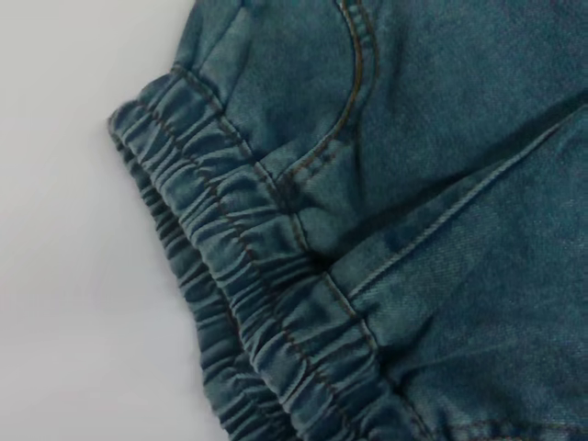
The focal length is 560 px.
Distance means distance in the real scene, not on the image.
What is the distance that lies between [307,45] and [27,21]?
0.446ft

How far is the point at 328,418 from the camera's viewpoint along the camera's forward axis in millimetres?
218

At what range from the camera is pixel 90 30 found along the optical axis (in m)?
0.266

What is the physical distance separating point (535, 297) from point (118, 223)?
0.592 ft

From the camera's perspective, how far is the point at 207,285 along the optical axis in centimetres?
23.8

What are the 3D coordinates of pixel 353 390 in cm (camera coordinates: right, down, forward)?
(2.6, 6.5, 22.0)

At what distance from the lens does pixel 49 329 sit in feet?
0.824

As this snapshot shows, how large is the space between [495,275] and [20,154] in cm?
21.7

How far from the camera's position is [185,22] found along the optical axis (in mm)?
262

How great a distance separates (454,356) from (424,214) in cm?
5.8

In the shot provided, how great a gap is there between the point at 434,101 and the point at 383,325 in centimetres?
9.7

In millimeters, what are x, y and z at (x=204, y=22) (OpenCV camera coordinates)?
(-37, -89, 248)

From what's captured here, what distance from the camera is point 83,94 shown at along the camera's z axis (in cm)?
26.2

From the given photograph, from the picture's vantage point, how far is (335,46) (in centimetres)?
24.7

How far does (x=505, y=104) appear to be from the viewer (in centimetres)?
24.2

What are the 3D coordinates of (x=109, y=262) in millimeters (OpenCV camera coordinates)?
(-80, 18, 252)

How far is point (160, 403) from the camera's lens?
24.2 cm

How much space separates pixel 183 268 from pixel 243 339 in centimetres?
4.2
